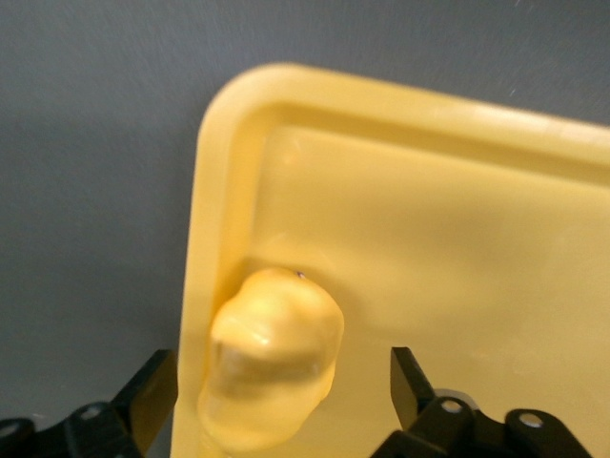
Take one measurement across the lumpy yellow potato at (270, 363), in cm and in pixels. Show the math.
Real size ≈ 5.8 cm
Edges: (209, 350), (333, 377)
Size in pixels = √((333 - 209)² + (377 - 350)²) = 127 px
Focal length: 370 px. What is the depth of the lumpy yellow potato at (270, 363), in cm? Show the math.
Depth = focal length × real size / size in pixels = 370 × 5.8 / 127 = 16.9 cm
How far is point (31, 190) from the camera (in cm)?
19.6
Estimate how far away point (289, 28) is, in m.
0.171
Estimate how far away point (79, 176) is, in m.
0.193
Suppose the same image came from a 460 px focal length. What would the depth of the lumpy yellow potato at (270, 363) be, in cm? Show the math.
Depth = focal length × real size / size in pixels = 460 × 5.8 / 127 = 21.0 cm
